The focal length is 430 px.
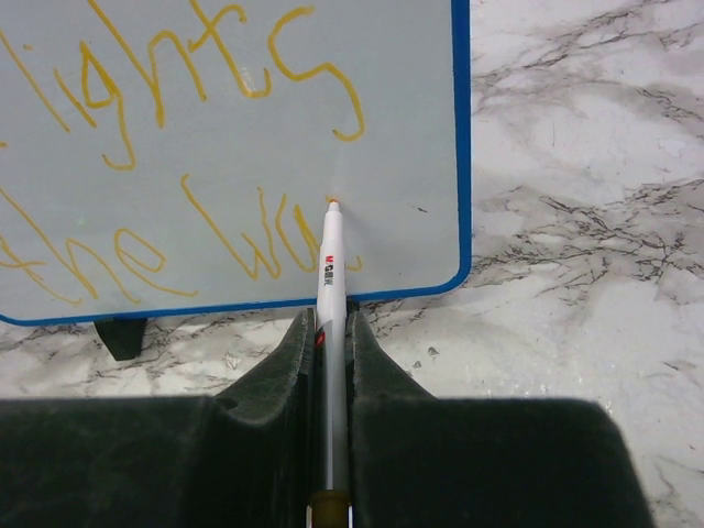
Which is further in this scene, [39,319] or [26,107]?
[39,319]

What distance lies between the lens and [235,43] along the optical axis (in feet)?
0.48

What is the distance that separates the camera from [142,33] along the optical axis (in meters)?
0.15

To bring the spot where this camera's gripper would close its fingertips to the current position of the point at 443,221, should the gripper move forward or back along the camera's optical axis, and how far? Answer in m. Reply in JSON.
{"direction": "forward", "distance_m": 0.048}

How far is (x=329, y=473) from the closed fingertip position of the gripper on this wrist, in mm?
64

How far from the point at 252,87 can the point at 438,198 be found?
88mm

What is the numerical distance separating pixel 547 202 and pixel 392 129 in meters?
0.14

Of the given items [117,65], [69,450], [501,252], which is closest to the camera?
[69,450]

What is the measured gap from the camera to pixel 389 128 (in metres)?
0.17

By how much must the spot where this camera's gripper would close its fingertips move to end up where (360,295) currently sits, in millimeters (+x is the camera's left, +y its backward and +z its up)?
(-8, -86, 4)

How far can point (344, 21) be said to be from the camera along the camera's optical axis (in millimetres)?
143

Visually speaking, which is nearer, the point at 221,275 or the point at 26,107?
the point at 26,107

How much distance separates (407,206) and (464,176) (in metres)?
0.03

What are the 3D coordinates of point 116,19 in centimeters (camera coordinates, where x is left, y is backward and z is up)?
(8.1, -14.4, 8.4)

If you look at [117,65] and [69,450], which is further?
[117,65]

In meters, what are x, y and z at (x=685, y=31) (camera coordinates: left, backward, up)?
(-0.225, -0.290, 0.160)

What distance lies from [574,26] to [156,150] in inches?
11.92

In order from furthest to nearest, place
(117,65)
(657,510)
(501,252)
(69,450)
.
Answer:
1. (501,252)
2. (657,510)
3. (117,65)
4. (69,450)

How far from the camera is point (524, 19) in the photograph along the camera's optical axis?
1.053 ft

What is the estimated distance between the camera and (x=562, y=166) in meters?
0.27

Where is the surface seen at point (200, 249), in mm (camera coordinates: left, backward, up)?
(77, -214, 9)

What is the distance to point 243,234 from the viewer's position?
0.682ft

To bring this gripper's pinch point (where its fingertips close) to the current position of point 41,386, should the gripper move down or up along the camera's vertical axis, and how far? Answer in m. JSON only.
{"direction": "down", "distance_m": 0.059}

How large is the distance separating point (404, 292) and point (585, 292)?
0.10 metres

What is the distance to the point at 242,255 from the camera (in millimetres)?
218

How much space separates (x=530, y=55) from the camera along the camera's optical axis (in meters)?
0.31

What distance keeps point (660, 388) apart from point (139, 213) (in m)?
0.27
